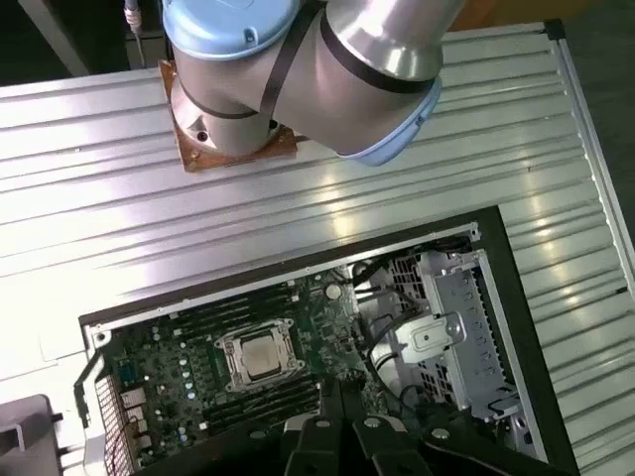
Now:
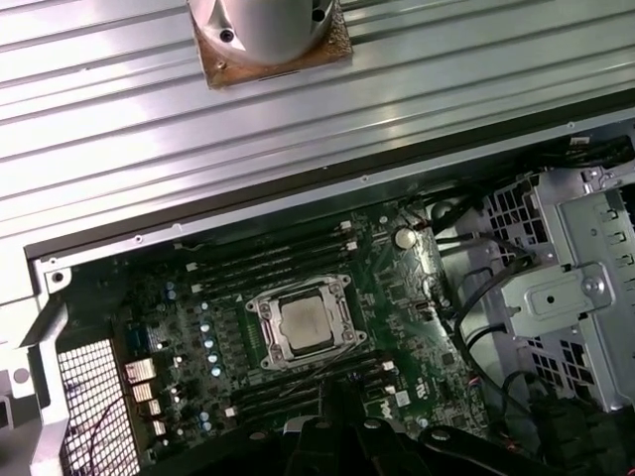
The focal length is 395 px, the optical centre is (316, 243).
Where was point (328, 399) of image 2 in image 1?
on the gripper
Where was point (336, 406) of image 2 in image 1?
on the gripper
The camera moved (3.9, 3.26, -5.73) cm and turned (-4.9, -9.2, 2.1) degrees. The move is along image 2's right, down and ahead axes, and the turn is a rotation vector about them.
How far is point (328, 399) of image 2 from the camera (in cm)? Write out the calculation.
Match in image 1: it moves with the camera, so can't triangulate
Depth ≈ 13.5 cm
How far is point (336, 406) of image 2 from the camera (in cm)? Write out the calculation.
Match in image 1: it moves with the camera, so can't triangulate
Depth ≈ 12.9 cm
